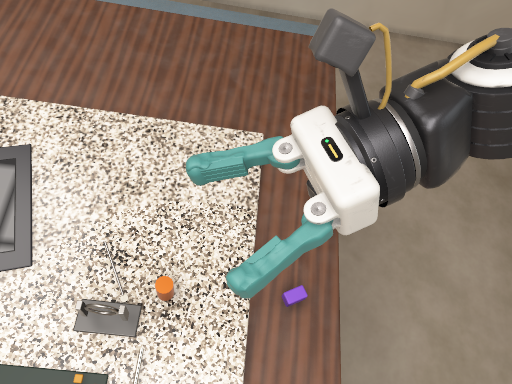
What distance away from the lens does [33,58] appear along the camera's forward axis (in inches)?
35.95

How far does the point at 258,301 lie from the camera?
0.732 metres

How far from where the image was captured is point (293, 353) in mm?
699

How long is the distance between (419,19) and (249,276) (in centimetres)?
228.2

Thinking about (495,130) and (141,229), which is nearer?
(495,130)

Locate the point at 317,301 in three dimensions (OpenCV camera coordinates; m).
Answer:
(0.107, 0.190, 0.746)

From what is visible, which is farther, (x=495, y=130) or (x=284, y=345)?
(x=284, y=345)

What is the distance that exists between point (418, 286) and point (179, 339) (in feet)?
3.829

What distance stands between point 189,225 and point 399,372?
3.419 ft

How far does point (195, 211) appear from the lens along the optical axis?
0.781m

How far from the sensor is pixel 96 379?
62.7 cm

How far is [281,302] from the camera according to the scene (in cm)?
73.6

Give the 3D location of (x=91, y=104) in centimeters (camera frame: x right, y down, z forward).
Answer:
(-33.5, -17.8, 87.7)

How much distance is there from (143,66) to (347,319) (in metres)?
1.064

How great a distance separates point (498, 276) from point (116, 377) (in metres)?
1.523

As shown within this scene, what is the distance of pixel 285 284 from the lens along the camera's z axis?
753mm

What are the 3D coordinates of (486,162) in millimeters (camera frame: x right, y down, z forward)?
(1023, -131, 1912)

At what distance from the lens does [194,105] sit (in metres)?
0.912

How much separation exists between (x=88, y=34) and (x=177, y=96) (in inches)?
10.30

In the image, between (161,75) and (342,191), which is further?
(161,75)

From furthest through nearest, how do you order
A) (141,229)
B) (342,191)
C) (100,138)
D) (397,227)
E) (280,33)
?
(397,227) → (280,33) → (100,138) → (141,229) → (342,191)

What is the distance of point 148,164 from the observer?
81.4 cm

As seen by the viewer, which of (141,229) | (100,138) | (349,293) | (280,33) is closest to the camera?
(141,229)
